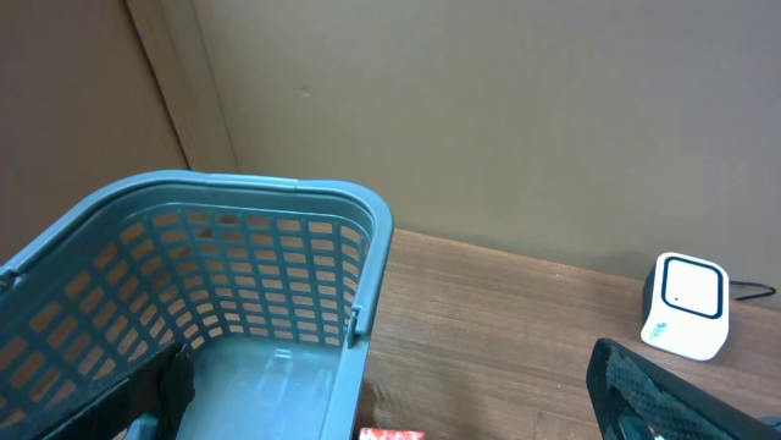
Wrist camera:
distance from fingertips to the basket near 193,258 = 17.1 inches.
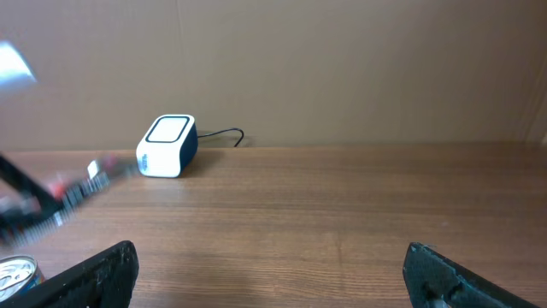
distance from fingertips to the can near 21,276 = 13.4 inches.
